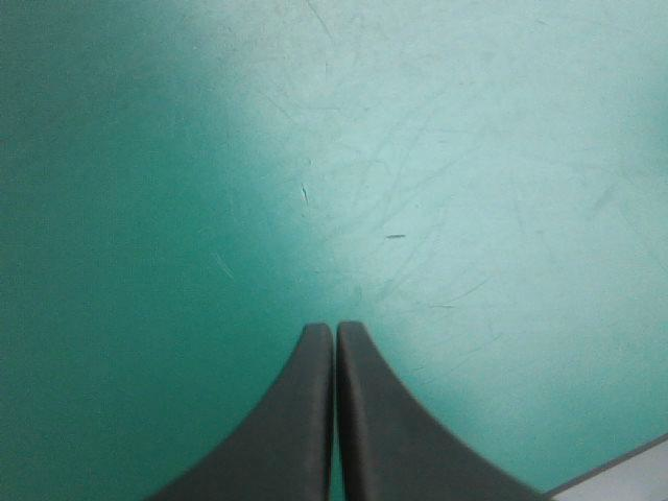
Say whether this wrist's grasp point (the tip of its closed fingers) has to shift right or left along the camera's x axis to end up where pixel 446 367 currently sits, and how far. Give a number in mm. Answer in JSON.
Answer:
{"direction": "right", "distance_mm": 51}

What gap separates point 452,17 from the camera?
263 millimetres

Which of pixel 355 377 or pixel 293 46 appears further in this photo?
pixel 293 46

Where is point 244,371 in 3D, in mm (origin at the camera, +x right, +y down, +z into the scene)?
(-40, 68, 241)

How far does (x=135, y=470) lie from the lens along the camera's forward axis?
23.7 cm

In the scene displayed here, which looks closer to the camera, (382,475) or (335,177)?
(382,475)

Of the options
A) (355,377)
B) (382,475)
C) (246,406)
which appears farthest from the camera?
(246,406)

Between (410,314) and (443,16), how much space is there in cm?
15.1

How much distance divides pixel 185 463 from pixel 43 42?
22.7cm

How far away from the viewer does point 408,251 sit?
0.245 meters

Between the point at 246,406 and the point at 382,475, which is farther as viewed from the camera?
the point at 246,406

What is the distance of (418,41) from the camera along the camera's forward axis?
0.262m

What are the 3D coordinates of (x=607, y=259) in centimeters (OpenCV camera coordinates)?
(12.7, 1.6, 23.8)

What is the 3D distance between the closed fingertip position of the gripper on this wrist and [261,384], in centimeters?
13.1

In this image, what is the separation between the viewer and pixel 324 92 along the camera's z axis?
0.858ft

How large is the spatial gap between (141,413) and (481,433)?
0.155 meters

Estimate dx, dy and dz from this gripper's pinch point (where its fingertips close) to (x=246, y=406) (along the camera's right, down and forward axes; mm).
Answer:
(-40, 52, 119)

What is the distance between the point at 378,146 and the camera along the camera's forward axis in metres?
0.255

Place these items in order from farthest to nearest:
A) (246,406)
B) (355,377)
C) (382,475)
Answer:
(246,406)
(355,377)
(382,475)

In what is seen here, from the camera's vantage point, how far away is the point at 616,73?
0.252m

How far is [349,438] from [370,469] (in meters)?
0.021

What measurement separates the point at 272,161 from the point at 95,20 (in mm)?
124

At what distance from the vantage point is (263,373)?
0.241 meters

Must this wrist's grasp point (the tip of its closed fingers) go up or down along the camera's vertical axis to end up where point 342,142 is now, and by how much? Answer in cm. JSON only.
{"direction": "up", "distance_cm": 7.3}

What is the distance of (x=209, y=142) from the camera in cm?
26.1

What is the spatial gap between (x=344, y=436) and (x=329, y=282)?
150mm

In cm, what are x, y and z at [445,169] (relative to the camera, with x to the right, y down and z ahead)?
(5.6, -2.7, 25.1)
